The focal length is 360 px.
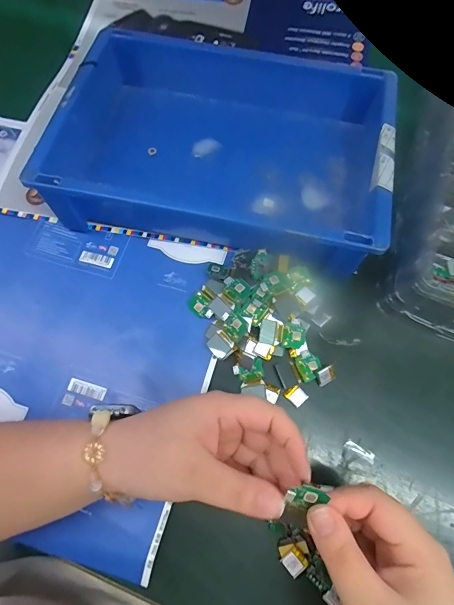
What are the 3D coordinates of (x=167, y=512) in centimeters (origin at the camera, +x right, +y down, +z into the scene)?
(-4.6, 16.1, 27.7)

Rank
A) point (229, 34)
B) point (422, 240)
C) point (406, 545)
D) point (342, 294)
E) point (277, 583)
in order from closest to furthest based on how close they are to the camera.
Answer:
point (406, 545)
point (277, 583)
point (422, 240)
point (342, 294)
point (229, 34)

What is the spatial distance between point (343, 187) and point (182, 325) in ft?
0.715

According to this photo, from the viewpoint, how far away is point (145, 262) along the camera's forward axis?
1.141ft

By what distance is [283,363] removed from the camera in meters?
0.315

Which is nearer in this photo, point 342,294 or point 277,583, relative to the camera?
point 277,583

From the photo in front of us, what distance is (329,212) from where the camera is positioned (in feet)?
1.144

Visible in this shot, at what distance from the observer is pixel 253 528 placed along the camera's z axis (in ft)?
0.913

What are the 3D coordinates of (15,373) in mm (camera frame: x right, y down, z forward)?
(-186, 62, 319)

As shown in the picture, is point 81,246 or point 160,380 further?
point 81,246

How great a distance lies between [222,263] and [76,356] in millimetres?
157

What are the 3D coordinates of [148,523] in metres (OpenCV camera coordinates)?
(-0.061, 0.170, 0.279)

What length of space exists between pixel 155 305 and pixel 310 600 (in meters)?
0.258

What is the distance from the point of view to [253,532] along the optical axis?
27.7cm

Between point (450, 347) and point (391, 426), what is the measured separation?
0.090m

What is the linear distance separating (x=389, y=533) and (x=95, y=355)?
253mm

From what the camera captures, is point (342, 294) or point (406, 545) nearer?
point (406, 545)

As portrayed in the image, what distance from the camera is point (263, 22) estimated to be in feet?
1.602

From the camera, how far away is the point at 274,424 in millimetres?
230

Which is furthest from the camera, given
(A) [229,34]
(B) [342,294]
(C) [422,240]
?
(A) [229,34]

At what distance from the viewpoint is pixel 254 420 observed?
23.3cm

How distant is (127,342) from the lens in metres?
0.321
